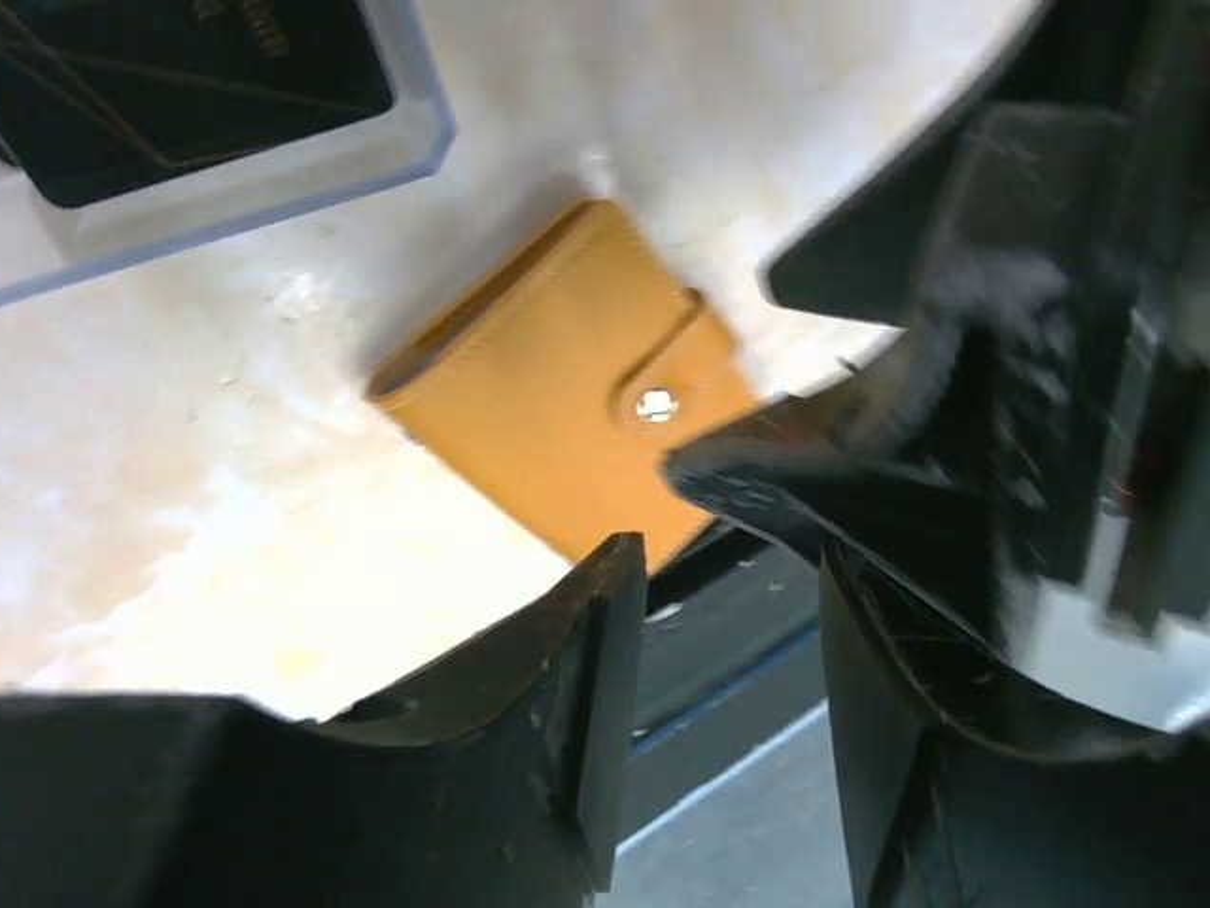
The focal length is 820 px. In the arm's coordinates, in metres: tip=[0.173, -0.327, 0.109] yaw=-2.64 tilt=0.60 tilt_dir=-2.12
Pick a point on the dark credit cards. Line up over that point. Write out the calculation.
Dark credit cards: pixel (159, 76)
Where the gripper would land: (557, 373)
Error right in the image: about -0.064 m
Error up in the image: about 0.079 m
Image right, in the arm's axes = (cos(yaw), sin(yaw)) = (cos(-2.64), sin(-2.64)) = (-0.877, -0.481)
Image up, in the arm's axes = (-sin(yaw), cos(yaw)) = (0.481, -0.877)
Move = error right * image right + error up * image up = -0.064 * (-0.877, -0.481) + 0.079 * (0.481, -0.877) = (0.094, -0.038) m
New position = tip + move = (0.173, -0.327) + (0.094, -0.038) = (0.267, -0.365) m
Length of the move = sqrt(0.094^2 + (-0.038)^2) = 0.101 m
Lined up before the move (within 0.02 m)? 0.101 >= 0.02, so no
